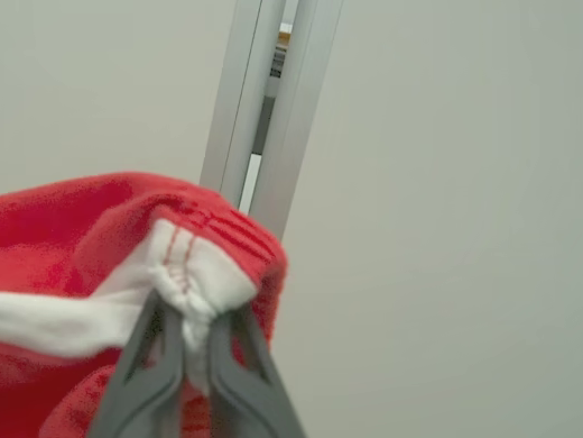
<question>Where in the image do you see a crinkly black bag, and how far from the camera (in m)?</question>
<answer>No crinkly black bag in this image</answer>
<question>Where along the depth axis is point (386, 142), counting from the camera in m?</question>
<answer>About 0.449 m</answer>
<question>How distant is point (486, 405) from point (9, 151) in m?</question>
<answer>About 0.463 m</answer>
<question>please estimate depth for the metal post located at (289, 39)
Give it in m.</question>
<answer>About 0.451 m</answer>
